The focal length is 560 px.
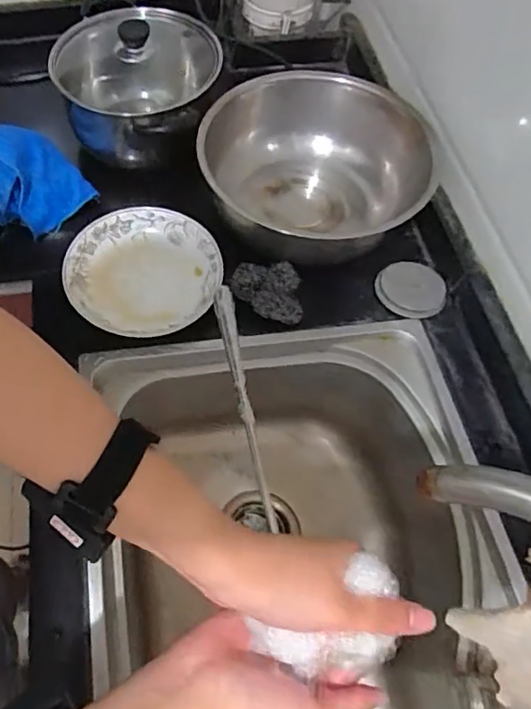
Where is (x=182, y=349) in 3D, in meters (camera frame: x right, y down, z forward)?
(-0.101, -0.008, 0.640)

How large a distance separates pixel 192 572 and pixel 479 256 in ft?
1.703

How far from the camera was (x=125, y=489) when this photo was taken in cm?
30.8

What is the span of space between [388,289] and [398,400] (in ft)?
0.433

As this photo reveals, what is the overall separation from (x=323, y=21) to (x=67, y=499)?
0.835 meters

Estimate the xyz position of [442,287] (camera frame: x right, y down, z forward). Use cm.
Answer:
(19.2, -8.0, 70.3)

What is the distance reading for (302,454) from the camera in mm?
786

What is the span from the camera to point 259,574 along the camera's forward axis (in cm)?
31.6

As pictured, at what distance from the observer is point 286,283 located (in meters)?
0.667

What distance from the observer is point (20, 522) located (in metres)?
0.947

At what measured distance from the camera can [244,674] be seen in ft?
1.069

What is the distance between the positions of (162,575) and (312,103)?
2.052ft

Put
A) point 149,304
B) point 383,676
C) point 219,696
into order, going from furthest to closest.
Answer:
point 383,676
point 149,304
point 219,696

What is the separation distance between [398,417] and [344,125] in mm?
373

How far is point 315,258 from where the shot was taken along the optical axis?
29.09 inches

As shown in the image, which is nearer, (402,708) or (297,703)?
(297,703)

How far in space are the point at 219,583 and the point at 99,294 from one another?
0.429 metres

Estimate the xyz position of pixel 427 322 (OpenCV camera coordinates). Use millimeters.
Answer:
(176, -39, 703)

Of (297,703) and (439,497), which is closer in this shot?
(297,703)

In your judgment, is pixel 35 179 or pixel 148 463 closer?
pixel 148 463

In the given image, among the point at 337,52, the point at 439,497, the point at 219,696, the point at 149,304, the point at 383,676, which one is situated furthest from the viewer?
the point at 337,52

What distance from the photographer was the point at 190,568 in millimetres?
314

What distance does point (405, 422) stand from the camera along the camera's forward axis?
0.677m
